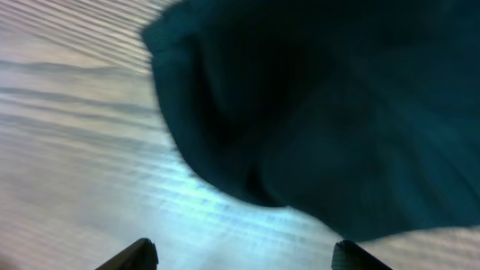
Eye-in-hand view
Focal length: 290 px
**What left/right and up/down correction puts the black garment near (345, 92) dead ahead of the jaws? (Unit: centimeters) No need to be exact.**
right 5 / up 4

